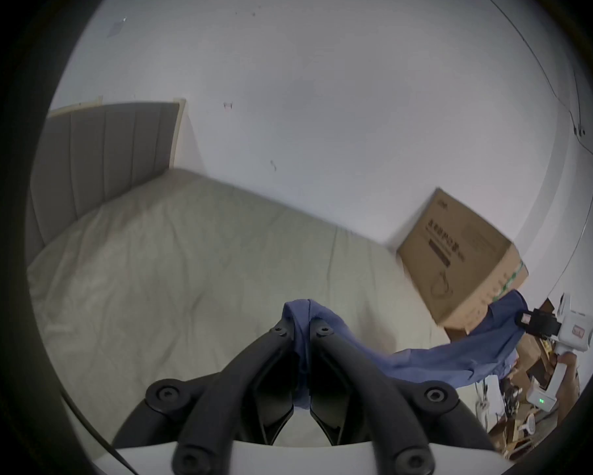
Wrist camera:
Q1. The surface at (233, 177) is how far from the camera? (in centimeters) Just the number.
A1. 93

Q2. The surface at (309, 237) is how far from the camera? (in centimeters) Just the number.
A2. 79

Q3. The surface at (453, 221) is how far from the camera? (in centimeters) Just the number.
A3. 73

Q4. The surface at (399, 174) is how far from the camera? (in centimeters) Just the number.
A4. 88

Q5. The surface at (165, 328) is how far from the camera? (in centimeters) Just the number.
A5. 29

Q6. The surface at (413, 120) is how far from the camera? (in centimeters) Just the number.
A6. 71

